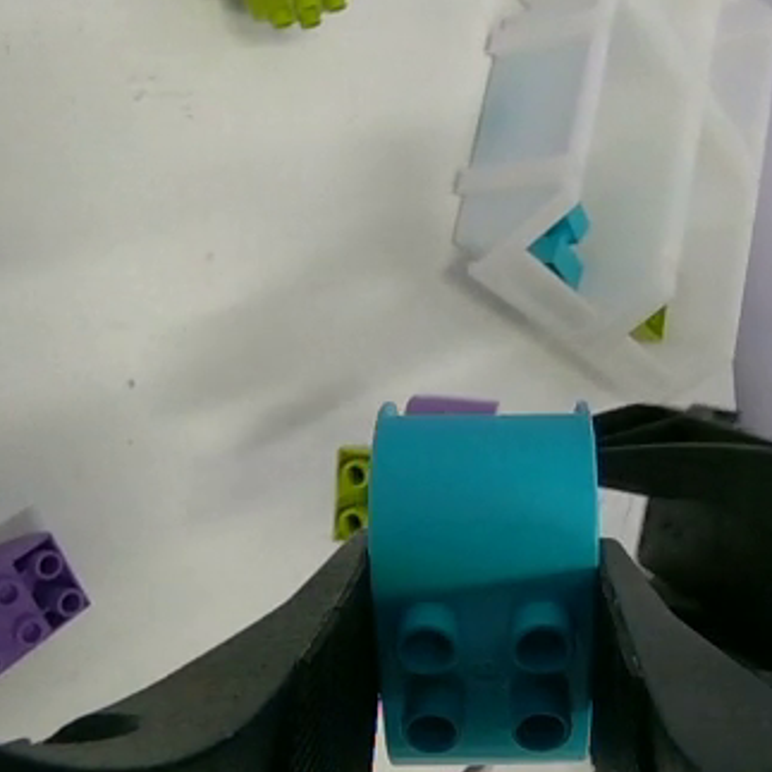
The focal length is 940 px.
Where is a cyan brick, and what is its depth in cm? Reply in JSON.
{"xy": [479, 656], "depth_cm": 12.7}
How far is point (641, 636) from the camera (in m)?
0.10
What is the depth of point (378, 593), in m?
0.12
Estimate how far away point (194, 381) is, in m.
0.38
